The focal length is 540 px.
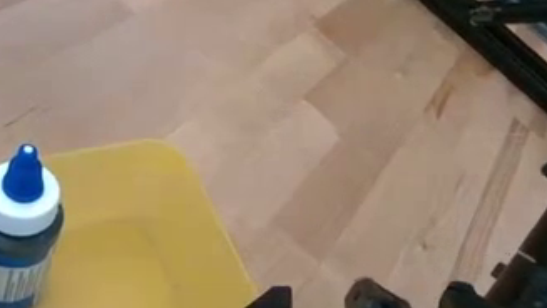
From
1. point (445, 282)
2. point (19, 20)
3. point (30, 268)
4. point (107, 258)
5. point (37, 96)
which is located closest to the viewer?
point (30, 268)

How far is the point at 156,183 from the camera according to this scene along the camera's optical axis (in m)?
0.322

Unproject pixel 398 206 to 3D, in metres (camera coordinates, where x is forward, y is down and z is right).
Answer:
(0.458, 0.046, 0.107)

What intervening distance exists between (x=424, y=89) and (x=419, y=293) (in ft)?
0.842

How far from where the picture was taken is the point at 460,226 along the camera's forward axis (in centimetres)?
48.1

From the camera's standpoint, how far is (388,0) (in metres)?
0.669

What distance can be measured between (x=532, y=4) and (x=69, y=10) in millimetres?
519

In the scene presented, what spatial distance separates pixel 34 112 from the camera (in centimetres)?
35.3

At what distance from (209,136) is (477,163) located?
29.9 cm

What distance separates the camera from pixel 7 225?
0.689 feet

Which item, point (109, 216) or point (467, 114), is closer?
point (109, 216)

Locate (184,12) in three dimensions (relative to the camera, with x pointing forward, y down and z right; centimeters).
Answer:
(48.1, -11.9, -7.5)

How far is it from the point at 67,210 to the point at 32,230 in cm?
10.9

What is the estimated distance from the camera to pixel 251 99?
17.87 inches

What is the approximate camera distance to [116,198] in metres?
0.336

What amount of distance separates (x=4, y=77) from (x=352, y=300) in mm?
260

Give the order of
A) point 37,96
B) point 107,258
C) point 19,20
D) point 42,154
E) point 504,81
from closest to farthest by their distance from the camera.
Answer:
point 107,258 < point 42,154 < point 37,96 < point 19,20 < point 504,81

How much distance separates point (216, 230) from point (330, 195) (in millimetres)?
161

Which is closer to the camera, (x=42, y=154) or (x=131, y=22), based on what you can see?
(x=42, y=154)

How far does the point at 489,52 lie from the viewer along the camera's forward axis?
70.1cm

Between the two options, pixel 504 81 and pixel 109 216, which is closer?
pixel 109 216

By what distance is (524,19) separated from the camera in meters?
0.659

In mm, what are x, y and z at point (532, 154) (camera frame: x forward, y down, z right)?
(621, 1, 303)
